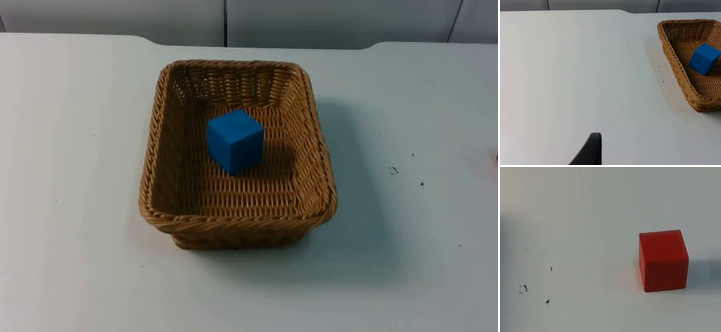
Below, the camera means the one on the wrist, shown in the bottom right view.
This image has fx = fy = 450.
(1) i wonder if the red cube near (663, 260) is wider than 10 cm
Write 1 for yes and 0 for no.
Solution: 0
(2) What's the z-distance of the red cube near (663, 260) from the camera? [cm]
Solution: About 47.3 cm.
